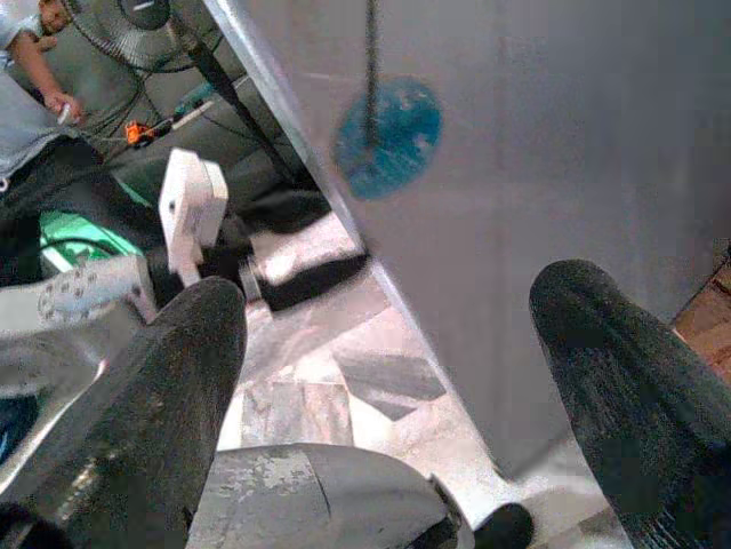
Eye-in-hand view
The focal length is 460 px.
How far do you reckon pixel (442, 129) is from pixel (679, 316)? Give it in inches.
20.8 in

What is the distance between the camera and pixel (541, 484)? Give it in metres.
I'd estimate 0.746 m.

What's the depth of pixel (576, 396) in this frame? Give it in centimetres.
Around 8.6 cm.

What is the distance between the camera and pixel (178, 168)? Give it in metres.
0.248 m.

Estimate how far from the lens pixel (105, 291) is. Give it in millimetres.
Roughly 267 mm.

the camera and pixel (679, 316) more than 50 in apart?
no

